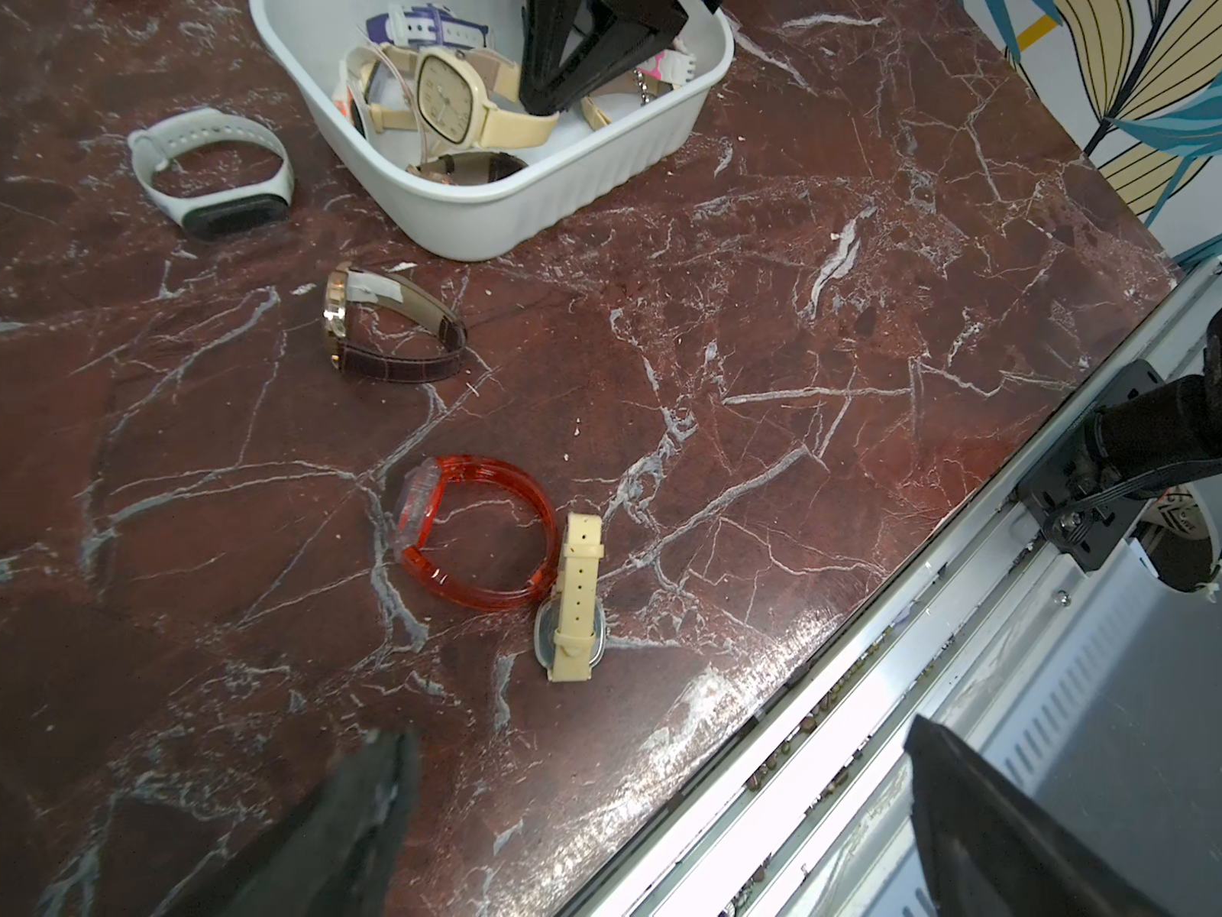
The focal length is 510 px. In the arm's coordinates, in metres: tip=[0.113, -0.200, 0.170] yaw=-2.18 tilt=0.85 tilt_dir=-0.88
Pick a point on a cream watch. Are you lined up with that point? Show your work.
Cream watch: at (460, 78)
Where the gripper would land if lowered straight down: (559, 687)
Error right in the image ≈ -0.070 m
Error up in the image ≈ 0.247 m
Image right, in the arm's axes = (cos(yaw), sin(yaw)) = (cos(-2.18), sin(-2.18)) = (-0.572, -0.820)
Image up, in the arm's axes = (-sin(yaw), cos(yaw)) = (0.820, -0.572)
Move = error right × image right + error up × image up = -0.070 × (-0.572, -0.820) + 0.247 × (0.820, -0.572) = (0.243, -0.084) m
Goal = tip + move = (0.113, -0.200) + (0.243, -0.084) = (0.356, -0.284) m
Distance to move = √(0.243² + (-0.084)²) = 0.257 m
Lined up (within 0.02 m)? 0.257 ≥ 0.02, so no
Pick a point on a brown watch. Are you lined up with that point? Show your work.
Brown watch: at (440, 326)
Where the gripper would land if lowered straight down: (559, 687)
Error right in the image ≈ -0.075 m
Error up in the image ≈ 0.168 m
Image right, in the arm's axes = (cos(yaw), sin(yaw)) = (cos(-2.18), sin(-2.18)) = (-0.572, -0.820)
Image up, in the arm's axes = (-sin(yaw), cos(yaw)) = (0.820, -0.572)
Move = error right × image right + error up × image up = -0.075 × (-0.572, -0.820) + 0.168 × (0.820, -0.572) = (0.181, -0.035) m
Goal = tip + move = (0.113, -0.200) + (0.181, -0.035) = (0.294, -0.235) m
Distance to move = √(0.181² + (-0.035)²) = 0.184 m
Lined up (within 0.02 m)? 0.184 ≥ 0.02, so no
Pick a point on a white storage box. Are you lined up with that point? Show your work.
White storage box: at (465, 224)
Where the gripper would land if lowered straight down: (559, 687)
Error right in the image ≈ -0.065 m
Error up in the image ≈ 0.206 m
Image right, in the arm's axes = (cos(yaw), sin(yaw)) = (cos(-2.18), sin(-2.18)) = (-0.572, -0.820)
Image up, in the arm's axes = (-sin(yaw), cos(yaw)) = (0.820, -0.572)
Move = error right × image right + error up × image up = -0.065 × (-0.572, -0.820) + 0.206 × (0.820, -0.572) = (0.206, -0.065) m
Goal = tip + move = (0.113, -0.200) + (0.206, -0.065) = (0.319, -0.265) m
Distance to move = √(0.206² + (-0.065)²) = 0.216 m
Lined up (within 0.02 m)? 0.216 ≥ 0.02, so no
